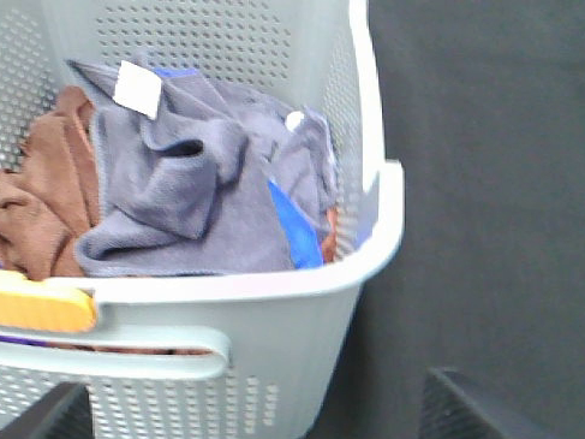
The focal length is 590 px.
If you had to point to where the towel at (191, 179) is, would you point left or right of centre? left
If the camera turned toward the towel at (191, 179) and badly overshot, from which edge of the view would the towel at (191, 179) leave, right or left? right
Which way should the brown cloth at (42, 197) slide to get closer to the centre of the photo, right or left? right
